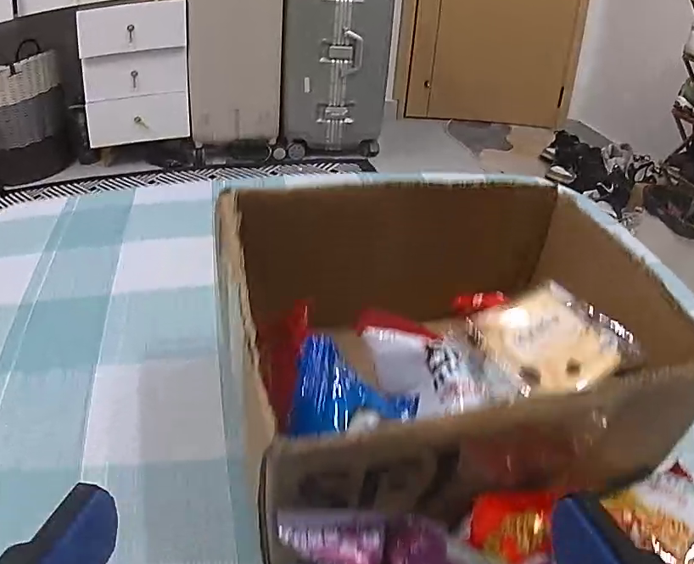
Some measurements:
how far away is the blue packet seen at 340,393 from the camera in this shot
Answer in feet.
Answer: About 0.6 feet
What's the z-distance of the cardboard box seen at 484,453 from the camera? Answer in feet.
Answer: About 0.5 feet
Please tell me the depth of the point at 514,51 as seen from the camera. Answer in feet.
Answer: About 7.3 feet
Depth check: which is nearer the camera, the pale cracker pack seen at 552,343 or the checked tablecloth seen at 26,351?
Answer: The pale cracker pack
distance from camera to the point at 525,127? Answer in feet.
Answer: About 7.9 feet
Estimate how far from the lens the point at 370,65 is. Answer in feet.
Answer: About 5.3 feet
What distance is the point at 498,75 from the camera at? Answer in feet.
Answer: About 7.4 feet
